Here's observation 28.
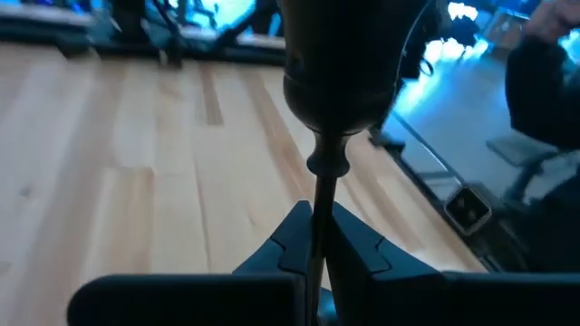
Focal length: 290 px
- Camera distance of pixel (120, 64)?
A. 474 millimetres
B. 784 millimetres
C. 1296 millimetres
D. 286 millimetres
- A
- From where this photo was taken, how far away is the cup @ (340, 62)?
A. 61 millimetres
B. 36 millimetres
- A
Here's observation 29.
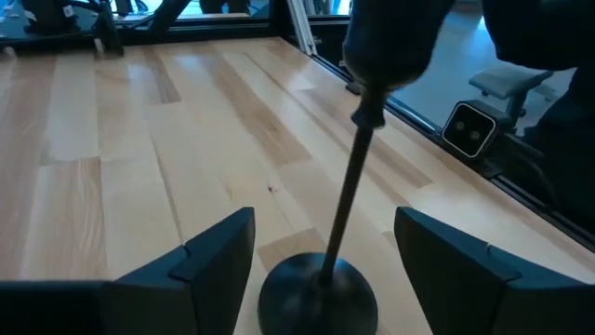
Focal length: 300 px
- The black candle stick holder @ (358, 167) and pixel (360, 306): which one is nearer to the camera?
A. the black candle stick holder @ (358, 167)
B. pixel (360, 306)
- A
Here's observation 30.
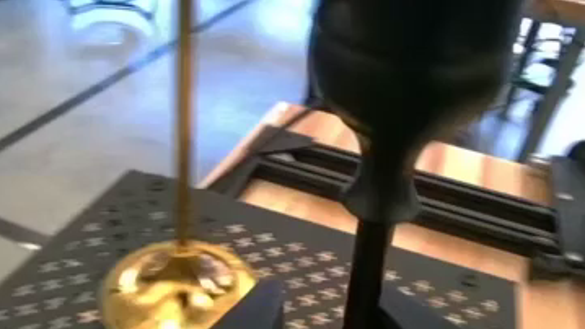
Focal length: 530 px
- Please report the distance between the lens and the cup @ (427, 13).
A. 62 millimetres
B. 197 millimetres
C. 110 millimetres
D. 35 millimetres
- A
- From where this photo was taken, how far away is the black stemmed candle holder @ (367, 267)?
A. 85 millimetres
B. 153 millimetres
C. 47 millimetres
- A
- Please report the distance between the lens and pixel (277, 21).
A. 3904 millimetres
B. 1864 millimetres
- A
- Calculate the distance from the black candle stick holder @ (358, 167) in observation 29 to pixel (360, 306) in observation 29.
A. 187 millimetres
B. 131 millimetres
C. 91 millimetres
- C
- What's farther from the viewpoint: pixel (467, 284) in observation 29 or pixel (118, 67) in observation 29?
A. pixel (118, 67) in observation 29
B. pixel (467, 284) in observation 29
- A
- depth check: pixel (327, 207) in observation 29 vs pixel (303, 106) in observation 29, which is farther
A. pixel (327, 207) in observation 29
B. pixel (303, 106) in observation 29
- B
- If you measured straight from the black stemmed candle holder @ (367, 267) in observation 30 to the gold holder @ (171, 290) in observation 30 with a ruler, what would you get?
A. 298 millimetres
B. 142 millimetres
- B
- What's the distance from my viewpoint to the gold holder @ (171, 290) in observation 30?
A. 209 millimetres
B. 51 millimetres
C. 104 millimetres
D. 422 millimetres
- A
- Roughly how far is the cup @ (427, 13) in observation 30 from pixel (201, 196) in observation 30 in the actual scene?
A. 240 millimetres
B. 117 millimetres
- A
